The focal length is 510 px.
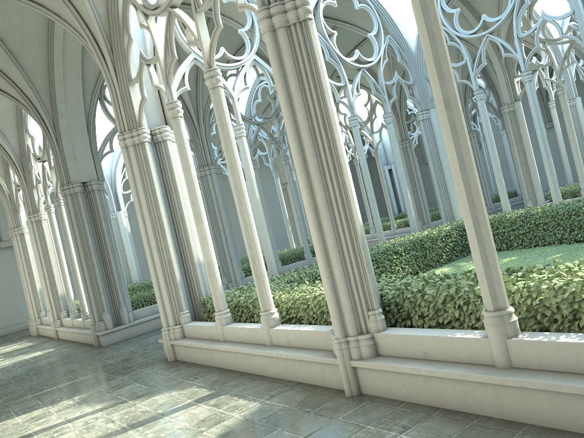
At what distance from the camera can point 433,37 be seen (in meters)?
4.00

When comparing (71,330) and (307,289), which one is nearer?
(307,289)

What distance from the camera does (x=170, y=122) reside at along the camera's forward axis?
9366 millimetres

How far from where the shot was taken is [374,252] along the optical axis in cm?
1056

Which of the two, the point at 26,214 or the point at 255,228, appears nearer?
the point at 255,228

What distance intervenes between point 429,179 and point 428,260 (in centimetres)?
2469

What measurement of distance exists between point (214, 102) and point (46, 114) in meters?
7.57

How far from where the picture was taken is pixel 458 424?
398 centimetres

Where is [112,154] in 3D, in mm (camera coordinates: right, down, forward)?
(-8097, -2887, 22759)

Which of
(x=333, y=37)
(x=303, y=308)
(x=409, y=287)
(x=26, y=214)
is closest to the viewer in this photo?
(x=409, y=287)

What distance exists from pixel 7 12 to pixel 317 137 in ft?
29.8

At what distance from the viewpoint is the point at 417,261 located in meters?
11.4

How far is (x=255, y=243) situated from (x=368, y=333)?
2.13 meters

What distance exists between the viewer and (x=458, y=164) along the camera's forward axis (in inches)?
157

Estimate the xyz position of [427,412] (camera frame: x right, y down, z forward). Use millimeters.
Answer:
(1161, 1655, 4337)

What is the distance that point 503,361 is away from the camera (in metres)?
3.95

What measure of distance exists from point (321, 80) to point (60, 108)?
30.9 feet

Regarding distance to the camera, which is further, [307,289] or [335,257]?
[307,289]

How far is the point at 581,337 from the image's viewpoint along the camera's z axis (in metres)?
3.57

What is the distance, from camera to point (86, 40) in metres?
8.79

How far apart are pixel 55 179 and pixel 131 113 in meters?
6.48

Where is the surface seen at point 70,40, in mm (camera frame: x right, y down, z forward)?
(-5146, -4140, 11748)

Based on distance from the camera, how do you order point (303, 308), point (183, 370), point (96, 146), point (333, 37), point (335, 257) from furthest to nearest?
point (96, 146)
point (333, 37)
point (183, 370)
point (303, 308)
point (335, 257)
